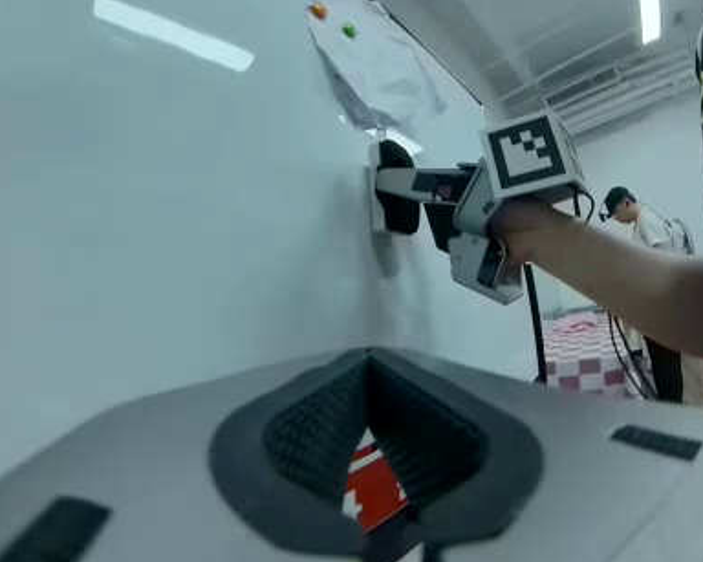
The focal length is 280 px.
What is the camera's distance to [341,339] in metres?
0.264

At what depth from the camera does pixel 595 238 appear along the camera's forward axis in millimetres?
181

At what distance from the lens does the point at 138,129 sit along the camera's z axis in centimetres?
16.0

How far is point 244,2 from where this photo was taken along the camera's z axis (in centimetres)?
21.4

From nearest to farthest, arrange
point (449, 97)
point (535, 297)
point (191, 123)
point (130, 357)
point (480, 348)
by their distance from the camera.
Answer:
point (130, 357), point (191, 123), point (480, 348), point (449, 97), point (535, 297)

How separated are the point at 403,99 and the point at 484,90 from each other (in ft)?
10.875

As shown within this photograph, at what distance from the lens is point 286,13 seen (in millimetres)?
254

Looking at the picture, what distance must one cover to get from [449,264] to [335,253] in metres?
0.215

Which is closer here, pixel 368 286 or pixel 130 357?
pixel 130 357

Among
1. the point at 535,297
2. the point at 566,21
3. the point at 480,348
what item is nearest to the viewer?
the point at 480,348

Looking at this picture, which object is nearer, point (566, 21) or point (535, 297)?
point (535, 297)

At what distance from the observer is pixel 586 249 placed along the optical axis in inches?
7.29

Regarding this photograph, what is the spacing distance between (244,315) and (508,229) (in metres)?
0.230

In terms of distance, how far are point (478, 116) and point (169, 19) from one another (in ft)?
2.722

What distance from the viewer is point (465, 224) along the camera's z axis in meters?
0.226

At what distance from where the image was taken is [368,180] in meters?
0.315

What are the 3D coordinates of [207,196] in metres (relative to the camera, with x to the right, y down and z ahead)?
(-0.113, -0.061, 0.196)

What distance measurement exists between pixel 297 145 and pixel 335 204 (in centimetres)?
7.3

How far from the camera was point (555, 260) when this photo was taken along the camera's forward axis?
0.204 metres

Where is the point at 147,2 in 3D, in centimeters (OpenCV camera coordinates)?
(-20.7, -25.0, 14.6)

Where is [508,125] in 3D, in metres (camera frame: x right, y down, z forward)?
(0.131, -0.124, 0.183)

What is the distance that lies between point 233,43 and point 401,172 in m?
0.231
